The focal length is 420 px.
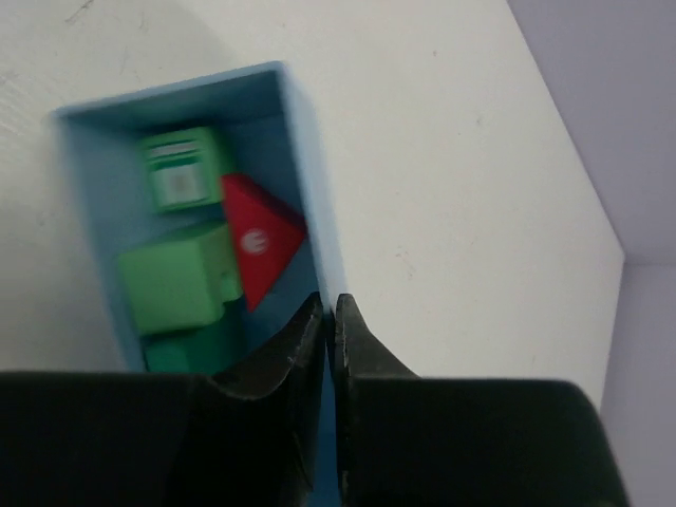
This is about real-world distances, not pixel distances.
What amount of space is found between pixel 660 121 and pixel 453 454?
2.002ft

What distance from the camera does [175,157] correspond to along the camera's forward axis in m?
0.158

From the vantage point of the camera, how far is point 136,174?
0.157 m

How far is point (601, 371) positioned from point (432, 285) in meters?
0.498

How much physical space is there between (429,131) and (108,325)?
263 mm

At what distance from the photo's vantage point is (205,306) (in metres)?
0.147

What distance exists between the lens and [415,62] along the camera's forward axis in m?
0.319

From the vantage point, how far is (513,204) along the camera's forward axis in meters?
0.438

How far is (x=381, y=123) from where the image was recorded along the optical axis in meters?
0.293

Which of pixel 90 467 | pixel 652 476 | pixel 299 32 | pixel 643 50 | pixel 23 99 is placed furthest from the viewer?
pixel 652 476

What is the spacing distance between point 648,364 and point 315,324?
785 mm

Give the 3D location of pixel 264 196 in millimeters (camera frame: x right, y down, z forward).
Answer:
(-35, -22, 175)

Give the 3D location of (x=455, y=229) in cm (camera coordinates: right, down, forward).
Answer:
(9.4, -1.8, 36.0)

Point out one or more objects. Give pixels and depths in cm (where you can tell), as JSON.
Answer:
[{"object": "light blue tray", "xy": [301, 158]}, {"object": "red wedge", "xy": [259, 238], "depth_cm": 16.8}]

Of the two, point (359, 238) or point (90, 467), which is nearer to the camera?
point (90, 467)

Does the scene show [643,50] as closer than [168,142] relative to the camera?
No

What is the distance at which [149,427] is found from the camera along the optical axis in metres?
0.031

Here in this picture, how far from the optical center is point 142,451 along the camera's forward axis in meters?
0.030
